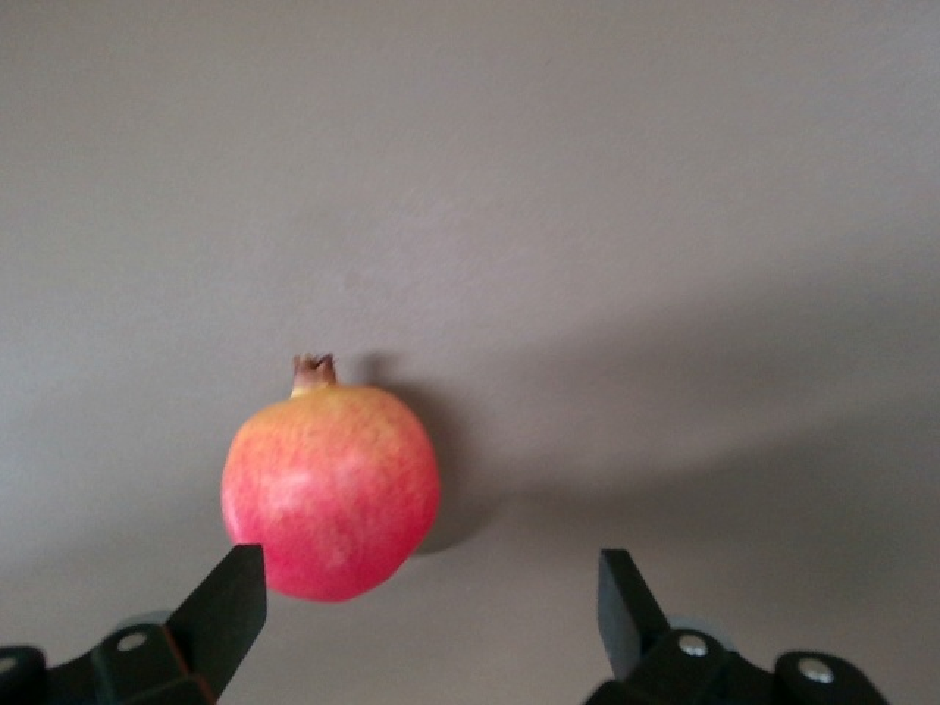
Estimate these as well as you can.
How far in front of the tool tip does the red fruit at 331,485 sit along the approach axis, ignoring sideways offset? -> Roughly 0.016 metres.
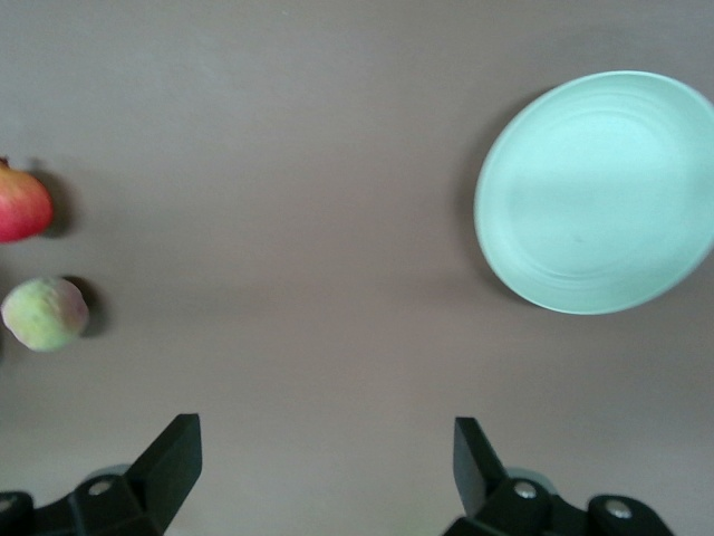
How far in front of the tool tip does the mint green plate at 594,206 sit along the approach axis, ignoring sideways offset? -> Roughly 0.265 metres.
